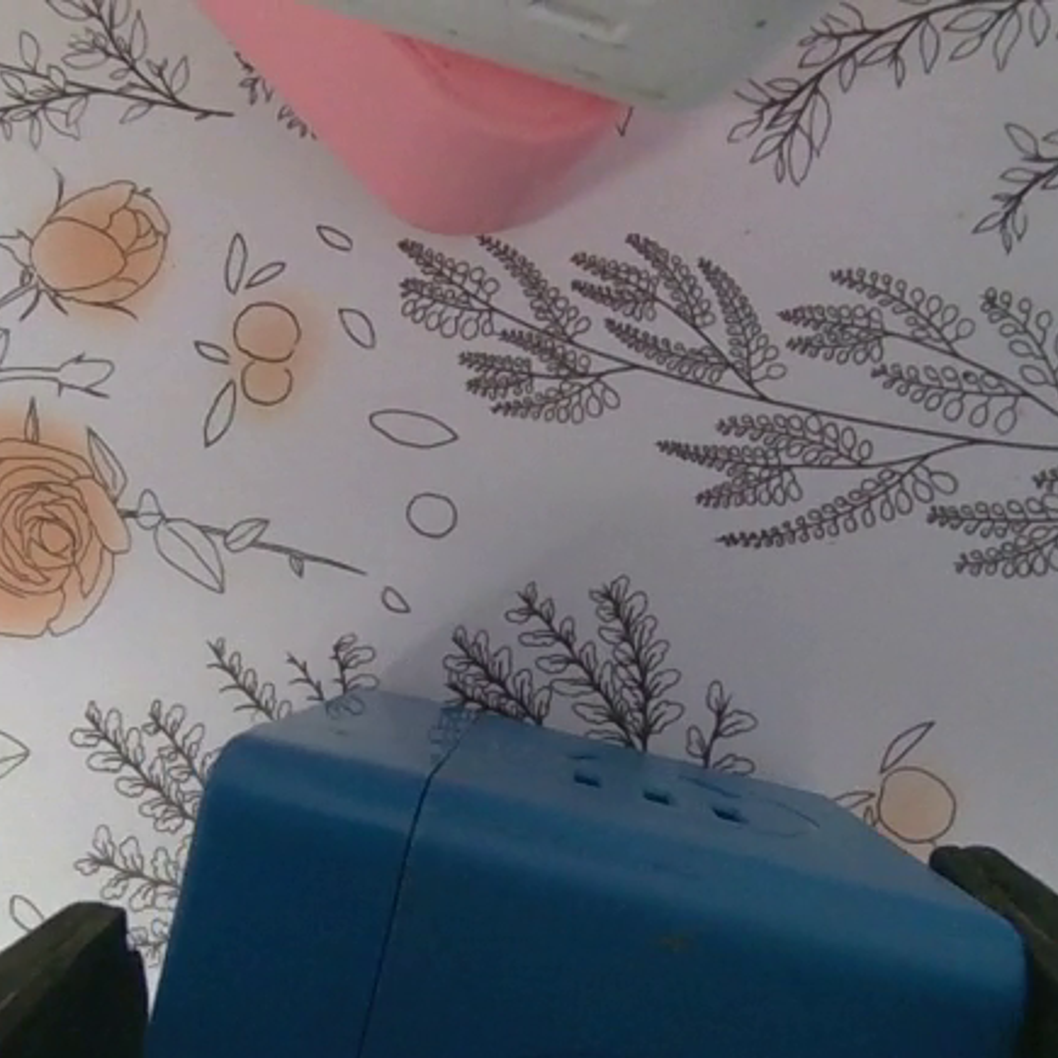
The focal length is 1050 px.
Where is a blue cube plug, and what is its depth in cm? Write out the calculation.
Location: (587, 949)
Edge pixels: (173, 929), (1015, 929)
Size in pixels = 1015 − 173 = 842 px
Actual size ≈ 6.1 cm
Depth = focal length × actual size ÷ size in pixels = 1050 × 6.1 ÷ 842 = 7.6 cm
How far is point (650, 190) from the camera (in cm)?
13.1
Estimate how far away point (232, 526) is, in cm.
13.5
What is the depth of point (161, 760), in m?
0.136
